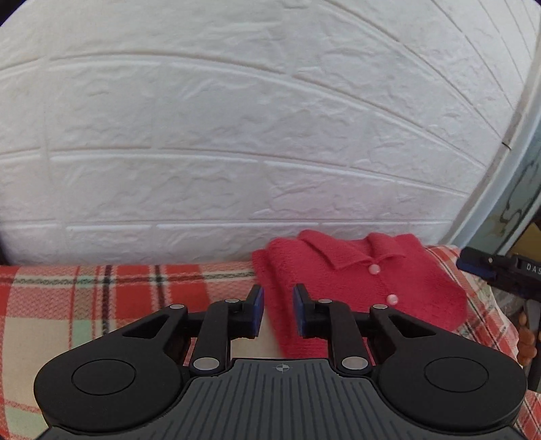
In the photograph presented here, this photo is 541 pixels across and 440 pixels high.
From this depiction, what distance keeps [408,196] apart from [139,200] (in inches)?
13.79

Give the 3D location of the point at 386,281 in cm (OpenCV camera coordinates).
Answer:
(10.5, 5.1, 23.1)

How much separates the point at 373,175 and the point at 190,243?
223 mm

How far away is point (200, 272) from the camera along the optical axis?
22.3 cm

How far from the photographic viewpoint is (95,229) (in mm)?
195

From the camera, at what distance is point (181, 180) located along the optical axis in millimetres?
204

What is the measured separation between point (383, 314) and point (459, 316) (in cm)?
24.4

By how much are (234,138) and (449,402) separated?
8.30 inches

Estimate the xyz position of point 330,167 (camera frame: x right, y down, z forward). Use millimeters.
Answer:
(52, -65, 256)

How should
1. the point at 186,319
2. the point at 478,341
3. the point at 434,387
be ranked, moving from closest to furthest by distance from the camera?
1. the point at 434,387
2. the point at 186,319
3. the point at 478,341

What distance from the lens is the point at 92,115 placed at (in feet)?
0.439

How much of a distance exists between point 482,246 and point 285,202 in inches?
33.12

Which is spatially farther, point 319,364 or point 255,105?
point 255,105

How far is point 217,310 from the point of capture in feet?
0.301

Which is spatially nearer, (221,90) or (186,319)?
(186,319)

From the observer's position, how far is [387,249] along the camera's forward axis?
25.5 centimetres

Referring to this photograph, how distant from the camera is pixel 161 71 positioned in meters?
0.138

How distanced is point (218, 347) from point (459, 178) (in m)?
0.479

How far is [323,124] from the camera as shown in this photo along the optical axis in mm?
217

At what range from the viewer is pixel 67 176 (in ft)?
0.497

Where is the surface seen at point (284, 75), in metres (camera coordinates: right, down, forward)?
(0.003, -0.121, 0.174)

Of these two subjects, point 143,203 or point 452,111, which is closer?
point 143,203

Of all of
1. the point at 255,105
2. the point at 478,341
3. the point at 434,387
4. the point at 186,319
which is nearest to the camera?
the point at 434,387
